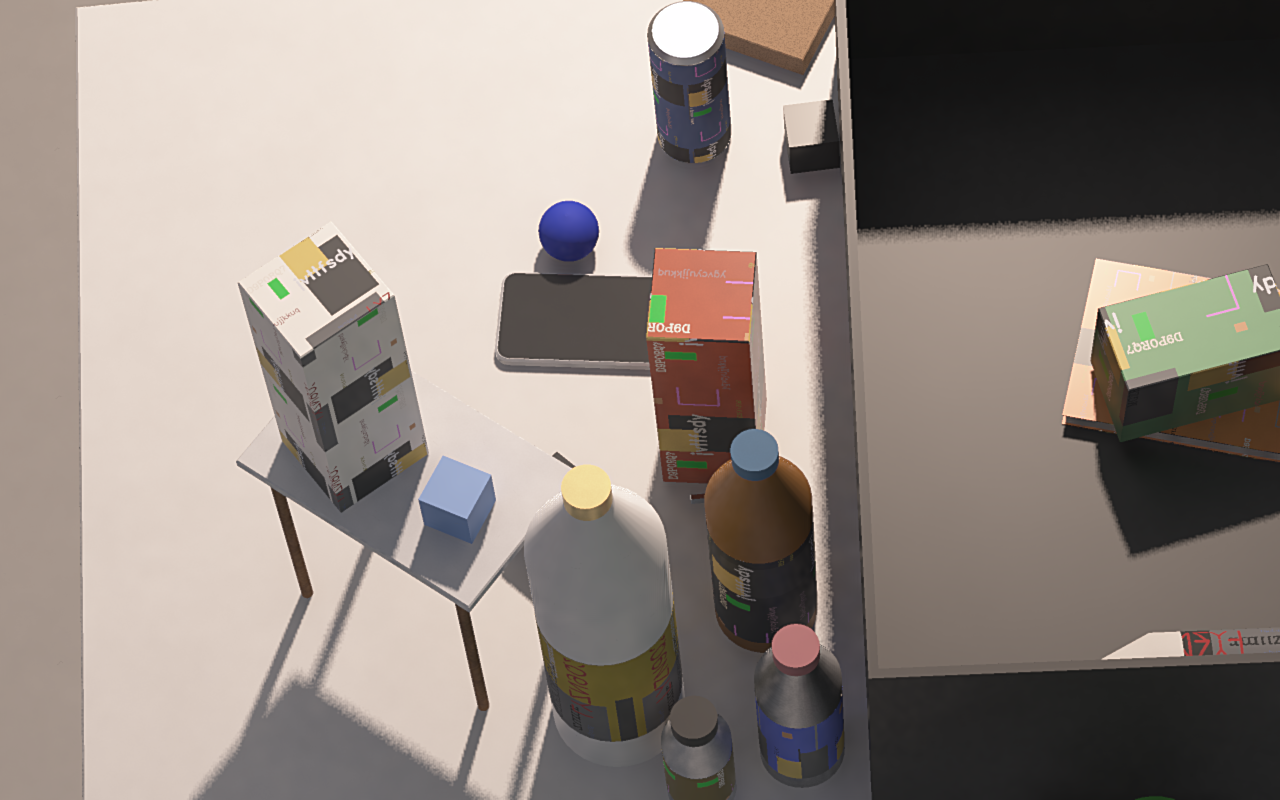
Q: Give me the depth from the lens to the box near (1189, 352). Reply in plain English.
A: Approximately 2.78 metres.
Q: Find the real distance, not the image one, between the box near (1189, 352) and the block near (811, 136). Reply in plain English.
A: Best guess: 0.34 metres.
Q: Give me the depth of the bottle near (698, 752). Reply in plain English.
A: Depth: 2.66 metres.
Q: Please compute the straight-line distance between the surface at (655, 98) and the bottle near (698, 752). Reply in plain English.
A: That's roughly 0.51 metres.
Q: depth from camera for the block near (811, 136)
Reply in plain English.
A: About 2.95 metres from the camera.
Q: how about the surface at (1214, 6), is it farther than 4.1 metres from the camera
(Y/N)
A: N
